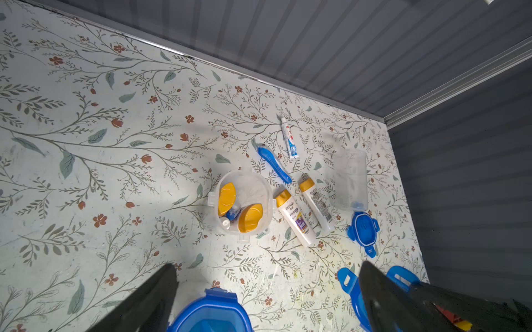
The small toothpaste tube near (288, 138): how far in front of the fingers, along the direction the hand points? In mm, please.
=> 375 mm
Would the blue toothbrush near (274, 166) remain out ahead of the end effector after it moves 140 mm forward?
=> Yes
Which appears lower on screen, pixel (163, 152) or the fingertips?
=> The fingertips
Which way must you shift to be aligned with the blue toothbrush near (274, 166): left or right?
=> Right
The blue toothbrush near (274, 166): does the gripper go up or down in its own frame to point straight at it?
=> Down
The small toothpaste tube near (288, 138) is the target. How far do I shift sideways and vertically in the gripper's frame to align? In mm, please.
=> 59 mm right; 63 mm down
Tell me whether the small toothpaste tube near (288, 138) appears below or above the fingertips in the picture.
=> Above
